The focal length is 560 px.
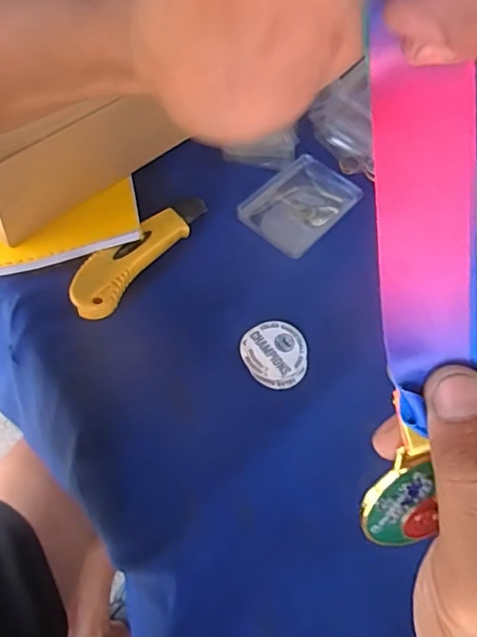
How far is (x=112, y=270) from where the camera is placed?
1.332 ft

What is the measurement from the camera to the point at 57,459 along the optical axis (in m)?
0.372

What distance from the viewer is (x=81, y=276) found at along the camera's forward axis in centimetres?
40.0

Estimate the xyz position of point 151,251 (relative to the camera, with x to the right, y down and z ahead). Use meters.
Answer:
(-0.068, -0.053, 0.427)

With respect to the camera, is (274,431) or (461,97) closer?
(461,97)

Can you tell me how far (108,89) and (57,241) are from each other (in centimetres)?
24.9

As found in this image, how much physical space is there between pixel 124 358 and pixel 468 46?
0.314 m

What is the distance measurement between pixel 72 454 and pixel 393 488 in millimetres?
240

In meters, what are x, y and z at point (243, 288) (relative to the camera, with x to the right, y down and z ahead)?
(0.003, -0.025, 0.437)

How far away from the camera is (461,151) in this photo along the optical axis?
0.156 meters

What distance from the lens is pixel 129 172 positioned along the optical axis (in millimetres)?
464

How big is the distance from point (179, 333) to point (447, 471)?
26.5 cm

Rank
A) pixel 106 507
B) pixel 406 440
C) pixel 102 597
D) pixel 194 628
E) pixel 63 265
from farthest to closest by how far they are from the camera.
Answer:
1. pixel 102 597
2. pixel 63 265
3. pixel 106 507
4. pixel 194 628
5. pixel 406 440

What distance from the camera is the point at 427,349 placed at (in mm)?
175

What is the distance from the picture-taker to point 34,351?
395 millimetres

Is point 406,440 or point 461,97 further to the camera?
point 406,440

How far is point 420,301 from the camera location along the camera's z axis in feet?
0.558

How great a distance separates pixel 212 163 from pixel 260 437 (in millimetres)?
258

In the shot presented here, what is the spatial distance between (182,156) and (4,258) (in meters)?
0.185

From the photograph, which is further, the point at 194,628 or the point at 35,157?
the point at 35,157

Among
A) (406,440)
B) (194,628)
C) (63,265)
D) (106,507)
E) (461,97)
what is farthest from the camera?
(63,265)

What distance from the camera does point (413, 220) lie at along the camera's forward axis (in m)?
0.163

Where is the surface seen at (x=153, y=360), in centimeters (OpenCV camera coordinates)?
(-6.1, 2.9, 39.4)
